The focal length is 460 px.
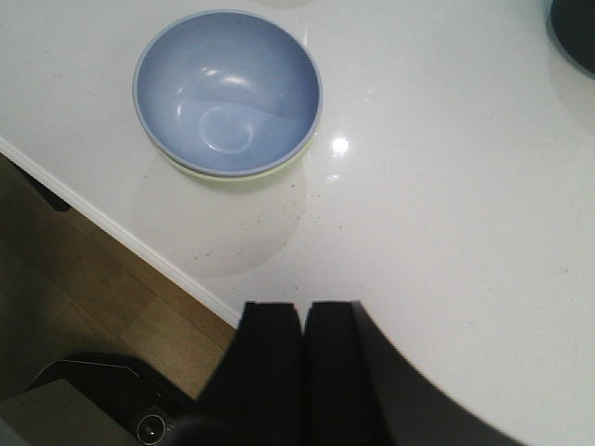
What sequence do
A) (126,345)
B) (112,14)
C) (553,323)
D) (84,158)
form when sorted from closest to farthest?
(553,323) → (84,158) → (112,14) → (126,345)

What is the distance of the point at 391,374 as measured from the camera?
0.277ft

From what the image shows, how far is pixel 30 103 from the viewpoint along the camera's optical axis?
402 millimetres

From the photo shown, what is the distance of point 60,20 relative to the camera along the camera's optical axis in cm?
44.0

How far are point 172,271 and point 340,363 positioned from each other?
0.278 meters

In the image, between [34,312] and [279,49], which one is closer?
[279,49]

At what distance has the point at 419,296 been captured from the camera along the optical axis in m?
0.351

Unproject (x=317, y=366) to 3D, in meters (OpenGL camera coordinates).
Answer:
(0.004, -0.028, -0.091)

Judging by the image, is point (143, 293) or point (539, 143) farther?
point (143, 293)

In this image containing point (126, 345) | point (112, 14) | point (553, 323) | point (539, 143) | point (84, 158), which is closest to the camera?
point (553, 323)

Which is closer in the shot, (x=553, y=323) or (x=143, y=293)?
(x=553, y=323)

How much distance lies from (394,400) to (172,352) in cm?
110.8

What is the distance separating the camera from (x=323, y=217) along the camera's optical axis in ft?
1.222

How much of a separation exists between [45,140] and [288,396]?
1.264ft

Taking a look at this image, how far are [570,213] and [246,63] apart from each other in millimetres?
293

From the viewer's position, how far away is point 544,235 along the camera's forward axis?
0.376 meters

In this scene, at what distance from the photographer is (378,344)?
0.094 meters

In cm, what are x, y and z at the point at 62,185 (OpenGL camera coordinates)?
(-19.0, 3.0, -37.3)

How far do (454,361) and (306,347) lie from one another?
26.9cm

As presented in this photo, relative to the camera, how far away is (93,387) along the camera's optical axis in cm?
93.9

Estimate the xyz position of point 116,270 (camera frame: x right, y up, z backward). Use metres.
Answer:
(-0.459, -0.121, -1.174)

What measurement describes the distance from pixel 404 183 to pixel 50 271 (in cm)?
106.8

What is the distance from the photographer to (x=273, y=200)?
37.6 centimetres
